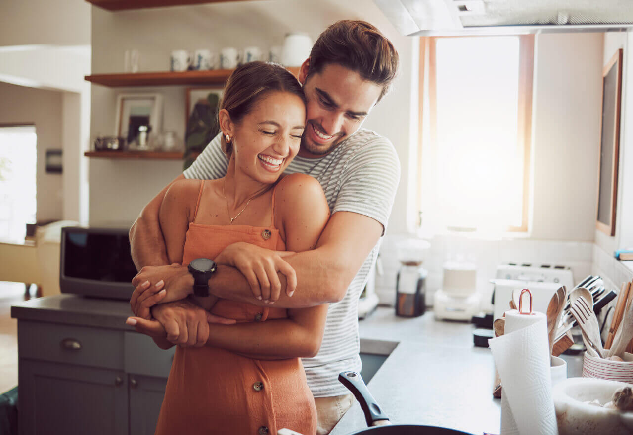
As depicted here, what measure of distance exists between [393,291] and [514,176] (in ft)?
3.01

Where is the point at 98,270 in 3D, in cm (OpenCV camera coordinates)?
(-114, 27, 271)

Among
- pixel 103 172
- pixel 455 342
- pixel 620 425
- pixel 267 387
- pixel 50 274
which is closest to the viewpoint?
pixel 620 425

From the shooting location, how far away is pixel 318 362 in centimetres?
133

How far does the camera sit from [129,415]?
243cm

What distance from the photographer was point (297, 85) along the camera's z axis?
112cm

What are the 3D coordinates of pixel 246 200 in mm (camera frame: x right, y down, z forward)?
(-156, -38, 1146)

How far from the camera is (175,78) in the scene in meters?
3.03

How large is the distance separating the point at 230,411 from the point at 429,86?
8.04 ft

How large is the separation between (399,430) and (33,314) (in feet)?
7.75

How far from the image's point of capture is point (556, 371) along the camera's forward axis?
1.08 metres

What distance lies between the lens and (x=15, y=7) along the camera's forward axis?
16.1 feet

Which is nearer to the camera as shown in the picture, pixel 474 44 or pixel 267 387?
pixel 267 387

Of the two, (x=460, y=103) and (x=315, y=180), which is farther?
(x=460, y=103)

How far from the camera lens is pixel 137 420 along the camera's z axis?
241 cm

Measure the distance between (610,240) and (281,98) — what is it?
1.68 meters

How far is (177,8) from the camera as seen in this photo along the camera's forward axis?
3.21 meters

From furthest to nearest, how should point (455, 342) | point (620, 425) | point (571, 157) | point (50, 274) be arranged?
point (50, 274) > point (571, 157) > point (455, 342) > point (620, 425)

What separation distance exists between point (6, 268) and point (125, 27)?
4.36 m

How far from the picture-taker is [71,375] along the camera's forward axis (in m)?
2.53

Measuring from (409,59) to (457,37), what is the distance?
0.35 meters

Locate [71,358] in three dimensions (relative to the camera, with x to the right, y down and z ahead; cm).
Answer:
(-118, 68, 250)

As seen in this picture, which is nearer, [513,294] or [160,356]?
[513,294]
